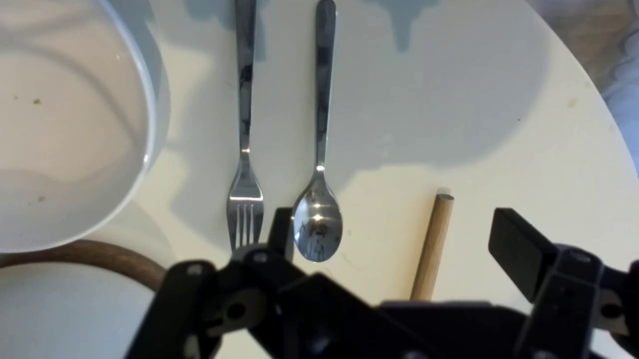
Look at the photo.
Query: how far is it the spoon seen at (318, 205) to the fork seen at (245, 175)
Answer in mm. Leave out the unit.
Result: 61
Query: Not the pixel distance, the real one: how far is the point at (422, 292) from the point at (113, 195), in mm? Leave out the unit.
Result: 257
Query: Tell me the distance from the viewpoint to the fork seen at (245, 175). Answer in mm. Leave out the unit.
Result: 270
